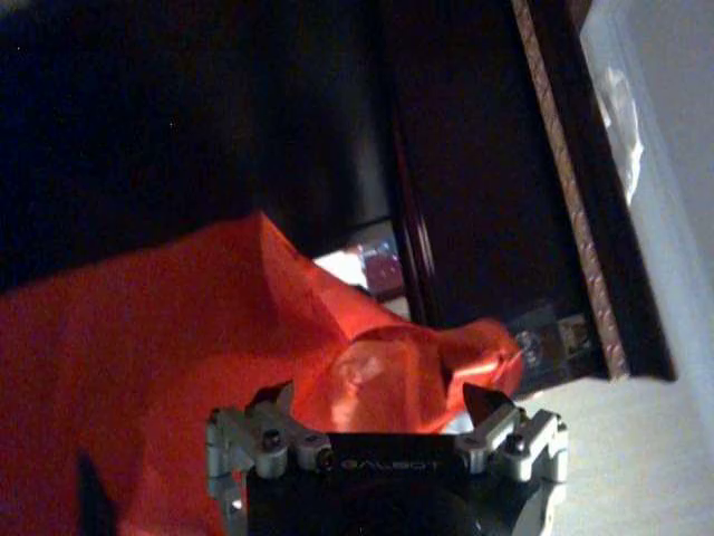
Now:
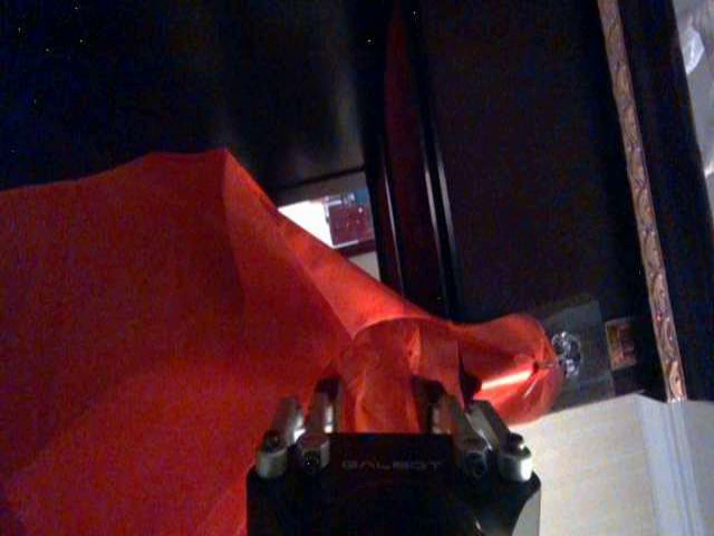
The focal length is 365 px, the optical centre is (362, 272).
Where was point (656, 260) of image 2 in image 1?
[594, 266]
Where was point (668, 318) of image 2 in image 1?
[608, 312]
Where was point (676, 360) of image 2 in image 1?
[617, 345]
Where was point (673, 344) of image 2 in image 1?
[613, 333]
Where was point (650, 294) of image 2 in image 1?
[592, 294]
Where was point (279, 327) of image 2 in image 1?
[283, 327]
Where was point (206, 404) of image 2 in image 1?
[234, 385]
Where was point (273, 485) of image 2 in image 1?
on the gripper
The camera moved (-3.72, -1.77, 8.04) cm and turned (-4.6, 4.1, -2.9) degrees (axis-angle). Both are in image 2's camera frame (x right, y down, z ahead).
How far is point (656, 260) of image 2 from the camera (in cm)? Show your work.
Match in image 1: (594, 266)
Lens distortion: small
Without the rotation = (594, 266) rotated by (4.6, -4.1, 2.9) degrees = (560, 248)
Shift in x = 560 - 656 = -96 px
Pixels from centre = 560 - 362 = 198 px
Depth = (focal length * move right - pixels from centre * move ahead) / shift = (365 * (-3.72) - 198 * 8.04) / (-96) = (-1357.8 - 1591.92) / (-96) = -2949.72 / (-96) = 30.7 cm
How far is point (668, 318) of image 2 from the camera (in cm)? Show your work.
Match in image 1: (608, 312)
Lens distortion: small, but non-square pixels can throw off triangulation
Estimated depth ~ 30.3 cm
